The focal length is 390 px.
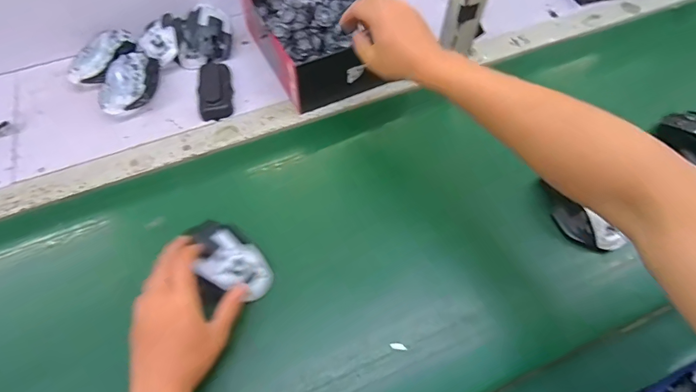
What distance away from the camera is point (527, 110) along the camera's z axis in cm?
35.2

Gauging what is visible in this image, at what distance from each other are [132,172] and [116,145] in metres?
0.060

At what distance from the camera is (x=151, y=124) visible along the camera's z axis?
558mm

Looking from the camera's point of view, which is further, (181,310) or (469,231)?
(469,231)

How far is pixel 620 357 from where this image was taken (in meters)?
0.400

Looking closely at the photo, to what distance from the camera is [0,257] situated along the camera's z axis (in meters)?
0.430

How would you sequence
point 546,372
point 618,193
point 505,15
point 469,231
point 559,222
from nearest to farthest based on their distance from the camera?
point 618,193, point 546,372, point 559,222, point 469,231, point 505,15

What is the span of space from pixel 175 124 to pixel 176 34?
155 mm

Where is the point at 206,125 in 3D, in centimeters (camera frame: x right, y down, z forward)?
(-20.6, -10.2, 55.6)

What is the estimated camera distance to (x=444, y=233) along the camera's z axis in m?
0.625

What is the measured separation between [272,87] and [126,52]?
0.236m

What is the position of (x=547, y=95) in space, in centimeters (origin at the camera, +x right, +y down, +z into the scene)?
(17.6, -8.9, 35.4)

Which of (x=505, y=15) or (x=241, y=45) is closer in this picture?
(x=241, y=45)

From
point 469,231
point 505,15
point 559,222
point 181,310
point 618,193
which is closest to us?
point 618,193

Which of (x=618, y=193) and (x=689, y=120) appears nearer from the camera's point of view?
(x=618, y=193)

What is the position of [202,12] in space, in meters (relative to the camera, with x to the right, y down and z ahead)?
(-0.235, -0.295, 0.611)

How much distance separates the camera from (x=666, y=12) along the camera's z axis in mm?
773

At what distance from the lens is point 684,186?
11.46 inches

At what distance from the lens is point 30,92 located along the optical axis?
1.925 feet

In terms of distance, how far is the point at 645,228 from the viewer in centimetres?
30.6

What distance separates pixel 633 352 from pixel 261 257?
1.280 ft

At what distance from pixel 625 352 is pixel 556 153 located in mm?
222

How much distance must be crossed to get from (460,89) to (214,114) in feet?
1.165
